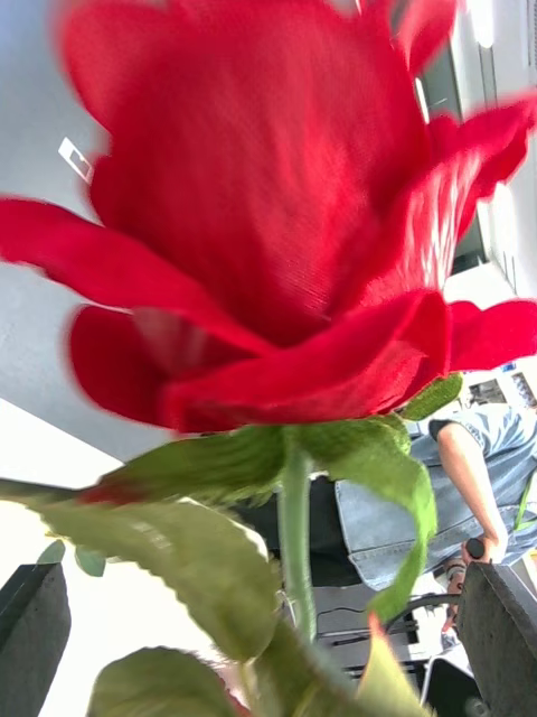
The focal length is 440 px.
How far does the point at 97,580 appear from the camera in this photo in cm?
54.4

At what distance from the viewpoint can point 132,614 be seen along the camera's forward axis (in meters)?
0.57

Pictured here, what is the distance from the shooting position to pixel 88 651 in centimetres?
50.1

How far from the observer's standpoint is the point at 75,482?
22.34 inches

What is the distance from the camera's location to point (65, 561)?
513 millimetres

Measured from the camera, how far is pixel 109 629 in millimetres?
535

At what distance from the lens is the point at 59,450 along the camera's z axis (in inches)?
22.02

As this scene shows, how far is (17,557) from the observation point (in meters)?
0.46
